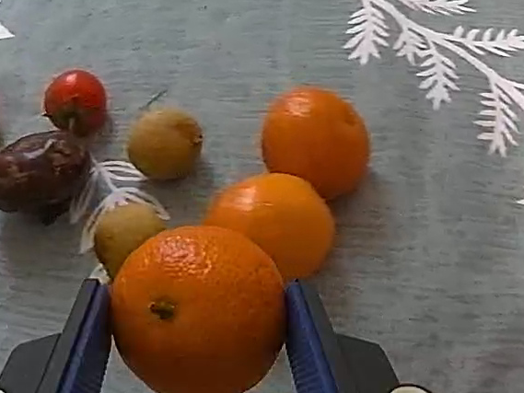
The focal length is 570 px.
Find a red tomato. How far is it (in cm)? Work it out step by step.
Pixel: (76, 96)
Edges: (46, 89), (105, 112)
Size in pixels = sqrt((105 - 46)^2 + (112 - 89)^2) = 63 px
Physical size ≈ 2.7 cm
Depth = focal length * physical size / size in pixels = 570 * 2.7 / 63 = 24.4 cm
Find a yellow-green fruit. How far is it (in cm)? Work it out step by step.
Pixel: (164, 145)
Edges: (151, 177), (177, 109)
Size in pixels = sqrt((177 - 151)^2 + (177 - 109)^2) = 73 px
Physical size ≈ 2.7 cm
Depth = focal length * physical size / size in pixels = 570 * 2.7 / 73 = 21.1 cm
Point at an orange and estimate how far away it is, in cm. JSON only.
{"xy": [200, 295], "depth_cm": 10.7}
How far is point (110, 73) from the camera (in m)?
0.27
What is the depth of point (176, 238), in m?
0.12
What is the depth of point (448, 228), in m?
0.18
